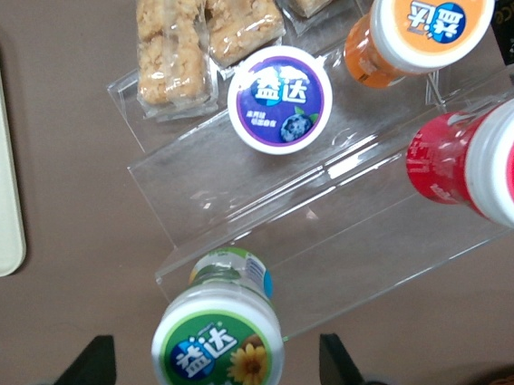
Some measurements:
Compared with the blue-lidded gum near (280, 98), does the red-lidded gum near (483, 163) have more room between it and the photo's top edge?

yes

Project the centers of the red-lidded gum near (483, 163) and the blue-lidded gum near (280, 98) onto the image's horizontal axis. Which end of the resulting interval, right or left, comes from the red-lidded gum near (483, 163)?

right

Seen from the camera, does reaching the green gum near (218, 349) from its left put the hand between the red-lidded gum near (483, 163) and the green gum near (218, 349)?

no

